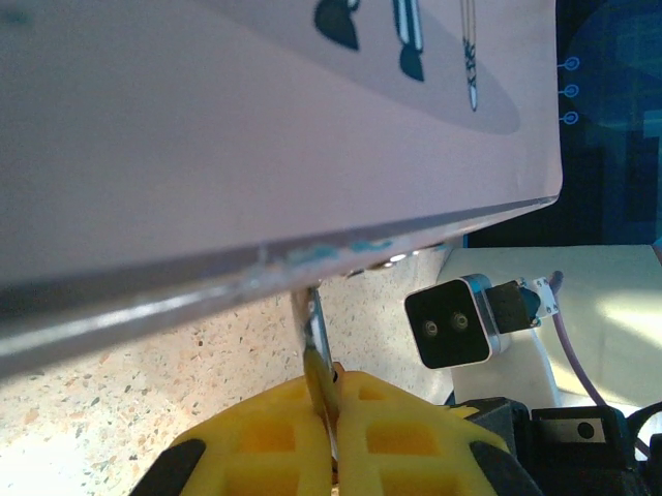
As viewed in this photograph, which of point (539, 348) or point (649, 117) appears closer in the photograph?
point (539, 348)

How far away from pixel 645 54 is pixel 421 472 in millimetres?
660

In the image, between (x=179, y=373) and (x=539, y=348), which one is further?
(x=539, y=348)

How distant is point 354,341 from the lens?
26.2 centimetres

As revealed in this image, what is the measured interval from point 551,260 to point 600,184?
207mm

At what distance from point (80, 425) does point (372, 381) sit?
0.086 m

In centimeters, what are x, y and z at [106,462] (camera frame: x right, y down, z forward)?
(-6.6, 6.3, 11.7)

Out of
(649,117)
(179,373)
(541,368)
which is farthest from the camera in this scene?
(649,117)

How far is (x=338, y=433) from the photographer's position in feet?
0.209

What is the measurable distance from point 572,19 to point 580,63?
6.3 cm

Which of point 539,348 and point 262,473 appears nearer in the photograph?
point 262,473

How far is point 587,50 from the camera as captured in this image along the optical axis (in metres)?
0.541

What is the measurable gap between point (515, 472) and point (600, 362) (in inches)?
15.17

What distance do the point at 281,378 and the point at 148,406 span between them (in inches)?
2.91

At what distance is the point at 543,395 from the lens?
0.190 metres

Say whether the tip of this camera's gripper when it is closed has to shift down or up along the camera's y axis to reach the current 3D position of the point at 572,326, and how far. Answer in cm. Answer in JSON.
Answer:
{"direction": "down", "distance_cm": 3.9}

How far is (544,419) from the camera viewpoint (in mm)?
169

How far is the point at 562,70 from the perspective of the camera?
55.6cm

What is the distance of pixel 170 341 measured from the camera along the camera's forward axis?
136 millimetres

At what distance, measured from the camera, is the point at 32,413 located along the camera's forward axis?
0.100 metres

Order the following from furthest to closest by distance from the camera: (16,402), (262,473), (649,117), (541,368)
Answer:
(649,117) > (541,368) > (16,402) > (262,473)

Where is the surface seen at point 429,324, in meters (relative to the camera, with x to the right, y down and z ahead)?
(0.051, 0.040, 0.210)

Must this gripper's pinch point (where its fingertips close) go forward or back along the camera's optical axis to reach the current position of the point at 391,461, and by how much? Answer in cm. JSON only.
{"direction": "back", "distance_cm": 3.6}

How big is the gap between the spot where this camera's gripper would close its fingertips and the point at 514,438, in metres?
0.112

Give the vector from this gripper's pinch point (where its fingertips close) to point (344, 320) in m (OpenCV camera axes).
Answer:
(0.007, 0.011, 0.156)

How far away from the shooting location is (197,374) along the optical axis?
147 mm

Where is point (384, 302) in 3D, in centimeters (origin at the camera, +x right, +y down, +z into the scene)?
(4.0, 4.1, 30.5)
